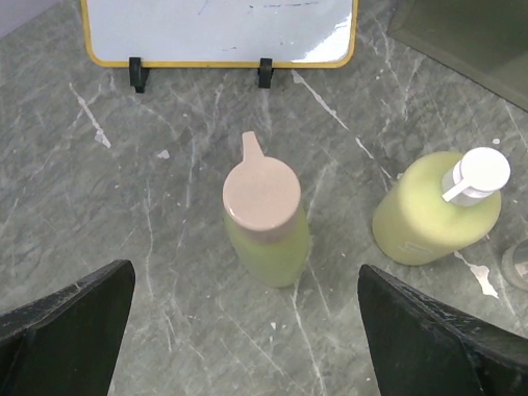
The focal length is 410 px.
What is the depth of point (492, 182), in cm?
25.7
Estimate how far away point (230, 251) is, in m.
0.43
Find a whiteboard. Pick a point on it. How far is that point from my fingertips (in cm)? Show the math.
Where the fingertips would meet: at (251, 272), depth ≈ 14.9 cm
Whiteboard: at (176, 17), depth ≈ 44.3 cm
Ahead = object depth − fingertip depth = 44.3 − 14.9 = 29.4 cm
Right of the fingertips ≈ -7.9 cm
Down from the fingertips ≈ -24.1 cm
Total distance = √(ahead² + right² + down²) = √(29.4² + (-7.9)² + (-24.1)²) = 38.8 cm
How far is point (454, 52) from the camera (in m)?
0.46
